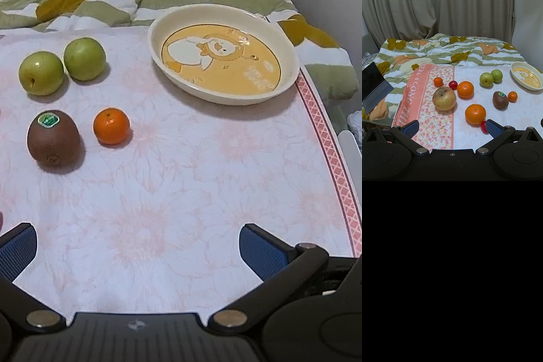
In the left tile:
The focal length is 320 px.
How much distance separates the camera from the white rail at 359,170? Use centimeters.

27.4

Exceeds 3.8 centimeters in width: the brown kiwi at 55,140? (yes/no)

Yes.

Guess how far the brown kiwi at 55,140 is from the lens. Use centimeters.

29.5

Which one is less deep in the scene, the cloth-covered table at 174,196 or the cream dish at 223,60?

cloth-covered table

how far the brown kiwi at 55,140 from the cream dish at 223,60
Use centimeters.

25.0

